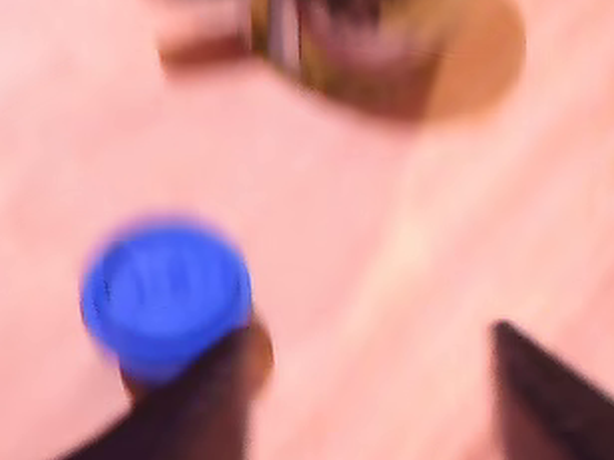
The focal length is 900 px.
In this picture, how far from the camera is point <557, 192>, in millimeters?
Answer:
About 264 millimeters
Tell me how far into the scene point <531, 243> sits, measured from the camera. I need it in millimeters.
Answer:
About 255 millimeters
The dark blue coffee capsule seen at <164, 295> or point <597, 84>, which one's closer?
Answer:
The dark blue coffee capsule seen at <164, 295>
I want to know how far point <78, 331> is from the camera. I need it in millimeters.
Answer:
About 227 millimeters
Depth reading at point <343, 48>, in millimeters?
Answer:
About 246 millimeters
What's the z-distance of point <485, 433> from the camera, in millimeters?
Answer:
About 230 millimeters
I need the actual distance from the dark blue coffee capsule seen at <164, 295> to point <485, 433>, not the on-screen one. I need it in millimeters.
Answer:
About 91 millimeters
